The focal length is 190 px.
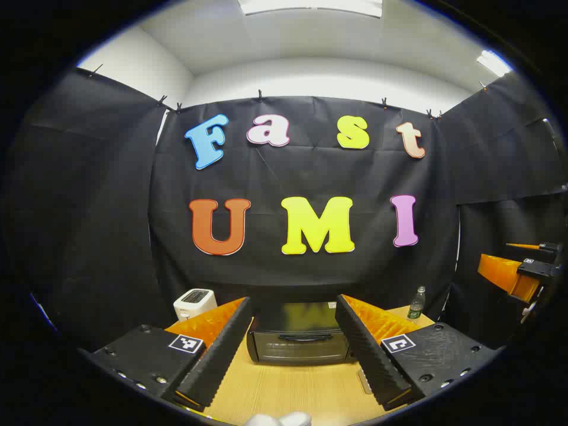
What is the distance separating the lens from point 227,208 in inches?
33.79

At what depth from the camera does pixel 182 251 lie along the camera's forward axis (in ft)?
2.703

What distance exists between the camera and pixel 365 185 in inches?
33.81

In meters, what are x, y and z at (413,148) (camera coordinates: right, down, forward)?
(0.750, -0.437, 0.851)

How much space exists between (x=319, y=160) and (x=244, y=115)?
0.529 m

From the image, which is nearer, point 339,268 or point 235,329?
point 235,329

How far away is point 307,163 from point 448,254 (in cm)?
100.8

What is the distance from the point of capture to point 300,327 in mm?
409

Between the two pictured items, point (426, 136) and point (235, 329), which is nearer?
point (235, 329)

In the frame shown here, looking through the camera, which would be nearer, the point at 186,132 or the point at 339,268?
the point at 339,268

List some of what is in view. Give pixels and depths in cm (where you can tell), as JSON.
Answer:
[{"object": "wooden table", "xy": [287, 390]}, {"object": "black electric oven", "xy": [299, 342], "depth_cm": 37.9}, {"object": "white toaster", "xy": [194, 303], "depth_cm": 56.2}, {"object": "small bottle", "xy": [417, 303], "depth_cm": 48.8}]

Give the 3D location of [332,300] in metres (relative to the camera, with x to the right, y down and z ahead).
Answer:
(0.219, 0.464, 0.768)

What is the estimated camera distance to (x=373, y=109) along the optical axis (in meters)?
0.914

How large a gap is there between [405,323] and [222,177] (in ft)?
3.075

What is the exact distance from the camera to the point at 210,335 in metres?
0.076

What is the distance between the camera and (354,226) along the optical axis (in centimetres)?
82.6

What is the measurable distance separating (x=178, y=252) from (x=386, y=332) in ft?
3.156

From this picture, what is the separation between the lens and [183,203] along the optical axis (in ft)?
2.819
